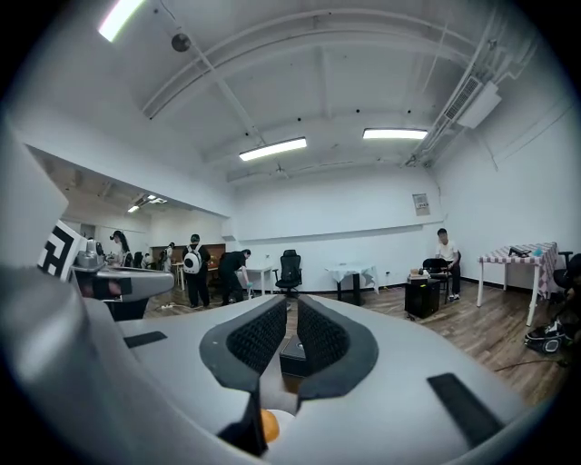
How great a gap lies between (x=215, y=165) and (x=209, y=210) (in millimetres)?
1250

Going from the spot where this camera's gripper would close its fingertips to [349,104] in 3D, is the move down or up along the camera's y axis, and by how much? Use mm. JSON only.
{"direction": "up", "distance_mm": 2270}

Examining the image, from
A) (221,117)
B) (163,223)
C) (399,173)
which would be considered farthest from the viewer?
(163,223)

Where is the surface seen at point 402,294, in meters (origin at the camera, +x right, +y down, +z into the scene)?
(2.353, 1.440, 2.294)

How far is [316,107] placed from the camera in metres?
2.020

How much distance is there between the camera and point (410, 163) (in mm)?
2806

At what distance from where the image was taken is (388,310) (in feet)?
6.110

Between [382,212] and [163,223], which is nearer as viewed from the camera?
[382,212]

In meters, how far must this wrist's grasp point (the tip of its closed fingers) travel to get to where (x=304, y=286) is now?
3.607

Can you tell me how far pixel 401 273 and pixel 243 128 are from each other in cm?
492.1

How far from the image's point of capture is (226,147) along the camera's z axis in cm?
282.8

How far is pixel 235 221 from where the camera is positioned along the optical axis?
162.26 inches

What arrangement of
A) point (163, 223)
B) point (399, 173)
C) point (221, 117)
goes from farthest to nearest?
point (163, 223) > point (399, 173) > point (221, 117)

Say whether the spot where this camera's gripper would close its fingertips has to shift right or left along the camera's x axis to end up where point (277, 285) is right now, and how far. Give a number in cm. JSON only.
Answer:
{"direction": "left", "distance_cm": 31.6}

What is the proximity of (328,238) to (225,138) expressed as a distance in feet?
11.105

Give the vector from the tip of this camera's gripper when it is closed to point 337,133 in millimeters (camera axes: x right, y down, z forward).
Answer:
(988, -2090, 2465)

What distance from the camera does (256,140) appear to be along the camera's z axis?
2.627 m

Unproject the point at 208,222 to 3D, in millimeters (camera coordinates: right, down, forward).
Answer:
(-3005, -149, 4517)

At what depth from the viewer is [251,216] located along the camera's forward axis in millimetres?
4020

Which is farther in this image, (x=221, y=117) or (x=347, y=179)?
(x=347, y=179)

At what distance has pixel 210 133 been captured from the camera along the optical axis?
2351mm

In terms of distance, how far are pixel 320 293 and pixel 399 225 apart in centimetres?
262.7

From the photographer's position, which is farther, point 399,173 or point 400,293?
point 399,173

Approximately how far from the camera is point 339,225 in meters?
3.344

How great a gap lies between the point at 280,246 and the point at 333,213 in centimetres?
166.2

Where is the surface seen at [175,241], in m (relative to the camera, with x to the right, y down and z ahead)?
(-5.021, 0.608, 4.909)

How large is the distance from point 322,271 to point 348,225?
4.276 feet
